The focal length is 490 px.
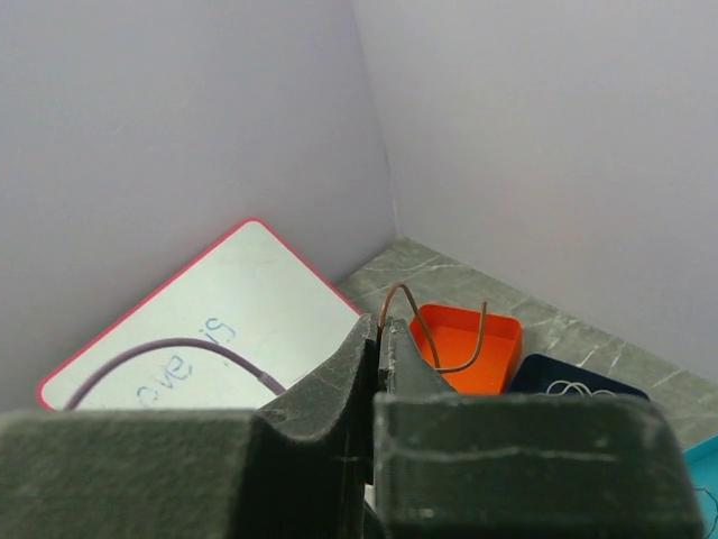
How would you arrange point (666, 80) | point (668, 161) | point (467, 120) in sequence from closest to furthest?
point (666, 80) → point (668, 161) → point (467, 120)

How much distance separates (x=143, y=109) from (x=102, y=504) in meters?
0.78

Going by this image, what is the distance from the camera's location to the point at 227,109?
2.602 feet

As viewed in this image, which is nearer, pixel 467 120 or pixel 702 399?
pixel 702 399

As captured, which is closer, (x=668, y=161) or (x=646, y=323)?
(x=668, y=161)

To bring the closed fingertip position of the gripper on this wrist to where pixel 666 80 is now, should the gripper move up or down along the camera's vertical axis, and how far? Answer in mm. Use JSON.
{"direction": "up", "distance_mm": 236}

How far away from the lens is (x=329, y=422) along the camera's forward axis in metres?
0.07

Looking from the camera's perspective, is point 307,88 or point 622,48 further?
point 307,88

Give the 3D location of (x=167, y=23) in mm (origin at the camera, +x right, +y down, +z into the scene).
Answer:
(-263, -341, 695)

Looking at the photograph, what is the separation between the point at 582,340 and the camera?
0.79 metres

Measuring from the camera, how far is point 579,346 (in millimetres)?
787

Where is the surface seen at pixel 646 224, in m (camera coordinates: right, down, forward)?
(0.399, -0.063, 0.639)

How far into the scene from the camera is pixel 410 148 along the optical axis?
964 millimetres

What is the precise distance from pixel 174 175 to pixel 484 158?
1.648 ft

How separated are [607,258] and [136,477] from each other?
795 mm

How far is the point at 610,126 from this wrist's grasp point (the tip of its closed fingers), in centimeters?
59.7

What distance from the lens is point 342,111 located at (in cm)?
93.8

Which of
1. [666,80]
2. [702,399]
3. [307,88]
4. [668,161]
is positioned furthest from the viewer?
[307,88]

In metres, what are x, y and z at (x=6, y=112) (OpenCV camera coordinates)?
(-0.425, -0.190, 0.625)

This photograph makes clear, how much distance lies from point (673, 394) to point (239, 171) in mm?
774

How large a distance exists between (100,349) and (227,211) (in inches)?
11.34

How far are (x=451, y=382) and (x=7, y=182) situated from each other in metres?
0.68

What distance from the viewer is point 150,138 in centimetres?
73.9

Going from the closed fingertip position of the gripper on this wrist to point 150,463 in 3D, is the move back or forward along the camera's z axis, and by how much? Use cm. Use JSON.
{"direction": "back", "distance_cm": 11.6}

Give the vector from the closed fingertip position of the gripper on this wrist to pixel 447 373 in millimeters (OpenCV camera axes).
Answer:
(141, 156, 660)

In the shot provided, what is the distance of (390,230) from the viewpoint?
1.15m

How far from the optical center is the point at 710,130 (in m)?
0.52
